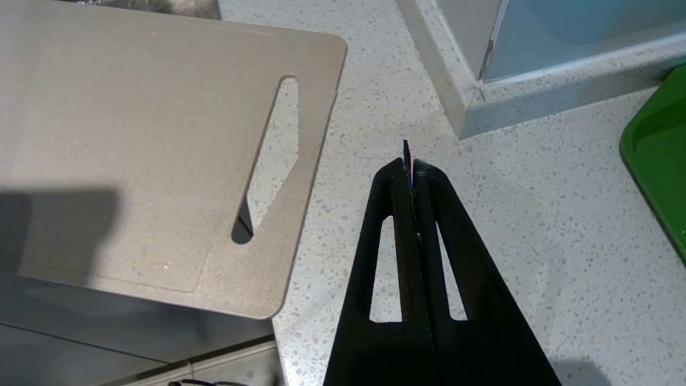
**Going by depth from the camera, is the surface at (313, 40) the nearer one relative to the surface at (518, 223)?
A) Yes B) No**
B)

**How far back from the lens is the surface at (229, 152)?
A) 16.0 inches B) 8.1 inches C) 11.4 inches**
A)

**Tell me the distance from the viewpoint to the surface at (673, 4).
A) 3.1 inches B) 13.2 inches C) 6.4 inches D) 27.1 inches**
B)

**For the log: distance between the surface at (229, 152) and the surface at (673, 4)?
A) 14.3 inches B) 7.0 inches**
A)

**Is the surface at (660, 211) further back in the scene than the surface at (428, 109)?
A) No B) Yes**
A)

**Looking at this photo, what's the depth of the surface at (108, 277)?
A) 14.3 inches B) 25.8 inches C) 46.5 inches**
A)

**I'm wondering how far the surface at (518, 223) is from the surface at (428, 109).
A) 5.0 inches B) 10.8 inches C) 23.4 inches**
A)

